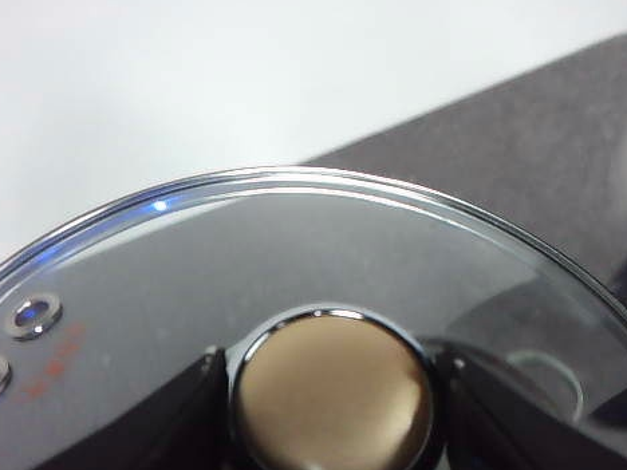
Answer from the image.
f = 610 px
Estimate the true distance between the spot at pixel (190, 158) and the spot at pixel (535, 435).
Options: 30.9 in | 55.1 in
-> 30.9 in
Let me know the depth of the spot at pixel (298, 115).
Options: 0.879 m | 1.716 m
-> 0.879 m
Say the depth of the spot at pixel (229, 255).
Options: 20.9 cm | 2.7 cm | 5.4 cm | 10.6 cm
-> 20.9 cm
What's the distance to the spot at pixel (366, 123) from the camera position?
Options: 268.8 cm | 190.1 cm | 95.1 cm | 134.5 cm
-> 95.1 cm
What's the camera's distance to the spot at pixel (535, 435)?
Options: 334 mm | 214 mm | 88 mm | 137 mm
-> 88 mm
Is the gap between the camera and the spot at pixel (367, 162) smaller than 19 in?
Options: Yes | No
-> No
